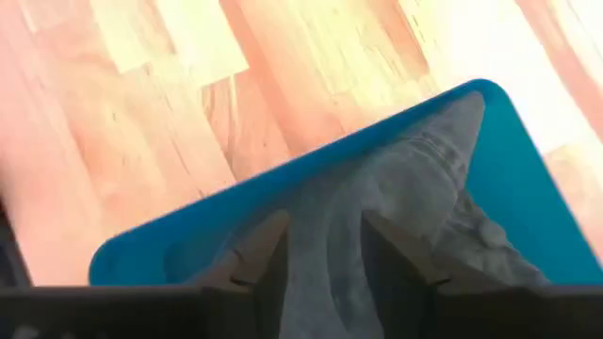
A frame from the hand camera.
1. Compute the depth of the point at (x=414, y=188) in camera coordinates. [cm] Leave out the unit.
16.0
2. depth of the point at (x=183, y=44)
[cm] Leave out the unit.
24.3
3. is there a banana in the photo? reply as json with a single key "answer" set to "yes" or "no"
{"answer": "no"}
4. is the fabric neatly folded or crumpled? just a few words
crumpled, not neatly folded
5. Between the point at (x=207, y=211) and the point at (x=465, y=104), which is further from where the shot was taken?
point at (x=207, y=211)
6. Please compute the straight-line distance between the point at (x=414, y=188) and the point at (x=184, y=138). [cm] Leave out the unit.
16.8
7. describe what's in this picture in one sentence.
a dark gripper is reaching over a blue tray or bin with crumpled grey fabric in it, on a light wood-look floor or tabletop.
